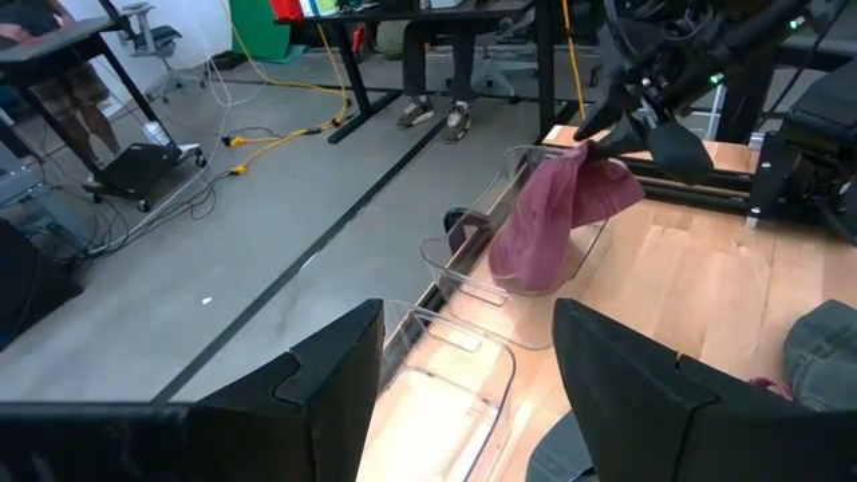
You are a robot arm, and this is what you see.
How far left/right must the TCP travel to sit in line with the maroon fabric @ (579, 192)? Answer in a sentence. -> With respect to the gripper tips, the lateral displacement of the maroon fabric @ (579, 192) is 14.7cm right.
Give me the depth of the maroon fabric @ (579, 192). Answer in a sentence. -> The range from the camera to the maroon fabric @ (579, 192) is 46.9cm.
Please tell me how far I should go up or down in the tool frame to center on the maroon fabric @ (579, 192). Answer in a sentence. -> The gripper's vertical error to the maroon fabric @ (579, 192), expressed in its own frame, is 5.1cm down.
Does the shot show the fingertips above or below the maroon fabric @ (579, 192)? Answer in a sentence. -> The fingertips appear below the maroon fabric @ (579, 192) in the shot.
